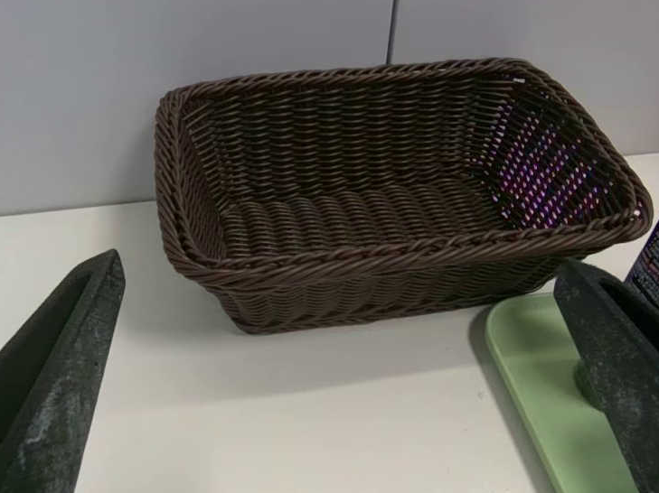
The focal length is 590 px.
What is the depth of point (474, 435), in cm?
35.4
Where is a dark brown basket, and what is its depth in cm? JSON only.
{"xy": [384, 192], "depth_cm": 49.5}
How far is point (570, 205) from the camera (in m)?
0.406
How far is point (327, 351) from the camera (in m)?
0.397
